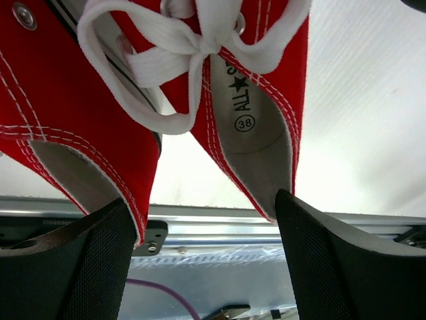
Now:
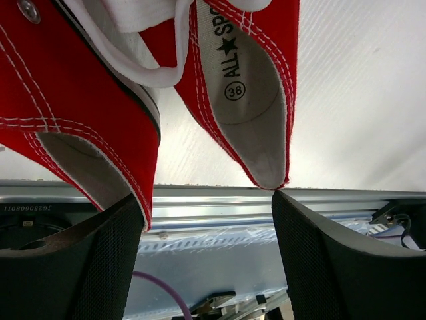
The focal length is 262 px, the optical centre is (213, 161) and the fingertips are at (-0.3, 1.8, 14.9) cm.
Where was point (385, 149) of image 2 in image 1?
[405, 178]
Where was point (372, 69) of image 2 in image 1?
[390, 107]
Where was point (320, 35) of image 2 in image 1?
[337, 80]
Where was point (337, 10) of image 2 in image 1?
[353, 59]
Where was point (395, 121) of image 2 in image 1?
[415, 153]
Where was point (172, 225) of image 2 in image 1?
[191, 241]
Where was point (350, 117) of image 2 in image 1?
[368, 148]
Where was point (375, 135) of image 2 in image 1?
[395, 165]
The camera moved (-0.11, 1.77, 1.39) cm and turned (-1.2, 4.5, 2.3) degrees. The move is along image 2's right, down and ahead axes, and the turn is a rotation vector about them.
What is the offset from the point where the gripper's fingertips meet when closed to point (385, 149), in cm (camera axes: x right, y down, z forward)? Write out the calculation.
Match in image 1: (405, 178)
Lens distortion: small
Corrected for the turn = (405, 178) rotated by (1.2, -4.5, -2.3) degrees = (375, 165)
Disparity in y = 165 − 149 = 16 px
Pixels from centre = 165 − 161 = 4 px
Depth = (focal length × move down − pixels from centre × move ahead) / disparity = (262 × 1.77 − 4 × 1.39) / 16 = (463.74 − 5.56) / 16 = 458.18 / 16 = 28.6 cm
Right of the camera ≈ 18.9 cm
Down from the camera ≈ -1.4 cm
From the fingertips = (right, down, depth) − fingertips = (18.9, -1.4, 28.6) − (-0.3, 1.8, 14.9) = (19.2, -3.2, 13.7) cm
If I closed now, would that point be between the fingertips? no
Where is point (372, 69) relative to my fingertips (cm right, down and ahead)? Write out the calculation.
Match in image 1: (390, 107)
Lens distortion: small
Corrected for the turn = (390, 107) rotated by (1.2, -4.5, -2.3) degrees = (360, 98)
Disparity in y = 98 − 69 = 29 px
Pixels from centre = 98 − 161 = -63 px
Depth = (focal length × move down − pixels from centre × move ahead) / disparity = (262 × 1.77 − (-63) × 1.39) / 29 = (463.74 − (-87.57)) / 29 = 551.31 / 29 = 19.0 cm
Right of the camera ≈ 11.7 cm
Down from the camera ≈ -6.7 cm
From the fingertips = (right, down, depth) − fingertips = (11.7, -6.7, 19.0) − (-0.3, 1.8, 14.9) = (12.0, -8.5, 4.1) cm
If I closed now, would that point be between the fingertips? no
